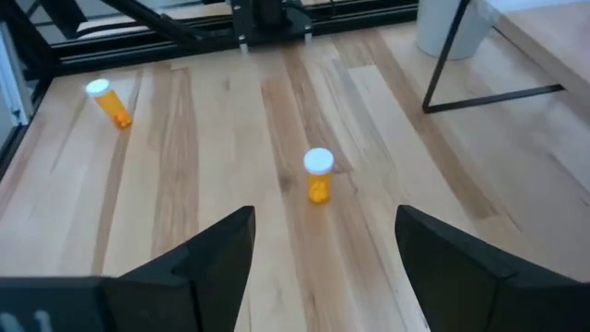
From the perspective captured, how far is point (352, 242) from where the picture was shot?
0.923 ft

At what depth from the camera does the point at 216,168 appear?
0.345 m

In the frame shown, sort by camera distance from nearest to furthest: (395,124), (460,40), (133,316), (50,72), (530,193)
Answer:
(133,316) < (530,193) < (395,124) < (460,40) < (50,72)

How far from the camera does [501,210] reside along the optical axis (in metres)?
0.294

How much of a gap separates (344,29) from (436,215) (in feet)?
1.212

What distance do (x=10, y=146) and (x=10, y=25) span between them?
0.563ft

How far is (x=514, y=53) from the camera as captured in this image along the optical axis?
454 millimetres

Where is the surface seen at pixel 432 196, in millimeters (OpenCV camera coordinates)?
(140, 30, 308)

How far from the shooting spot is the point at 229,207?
312 mm

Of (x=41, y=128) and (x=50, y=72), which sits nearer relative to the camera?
(x=41, y=128)

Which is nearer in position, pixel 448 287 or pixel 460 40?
pixel 448 287

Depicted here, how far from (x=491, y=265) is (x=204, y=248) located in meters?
0.064

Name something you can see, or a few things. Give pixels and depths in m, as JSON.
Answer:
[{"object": "small orange bottle", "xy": [317, 175], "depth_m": 0.272}]

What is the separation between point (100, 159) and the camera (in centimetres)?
36.3

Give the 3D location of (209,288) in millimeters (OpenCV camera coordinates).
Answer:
(-20, 27, 66)

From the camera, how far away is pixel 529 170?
0.322 meters

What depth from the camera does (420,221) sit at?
88 mm

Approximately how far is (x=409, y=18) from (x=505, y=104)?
24.3cm
